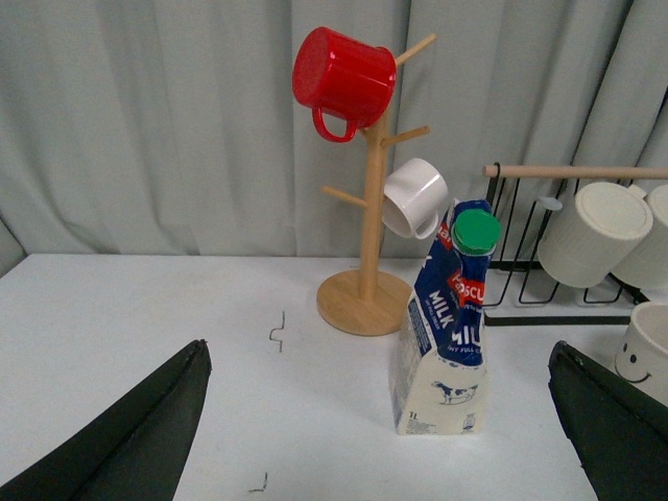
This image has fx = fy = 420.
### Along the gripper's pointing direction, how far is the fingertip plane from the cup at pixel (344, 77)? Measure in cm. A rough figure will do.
Looks like 31 cm.

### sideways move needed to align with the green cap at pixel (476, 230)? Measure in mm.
89 mm right to line up with the green cap at pixel (476, 230).

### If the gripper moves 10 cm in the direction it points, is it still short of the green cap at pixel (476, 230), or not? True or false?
True.

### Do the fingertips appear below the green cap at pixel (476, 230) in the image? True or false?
True.

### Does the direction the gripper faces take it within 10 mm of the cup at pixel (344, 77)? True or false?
False.

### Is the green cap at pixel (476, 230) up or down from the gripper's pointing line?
To aim directly at the green cap at pixel (476, 230), the end effector must shift, in its own frame, down.

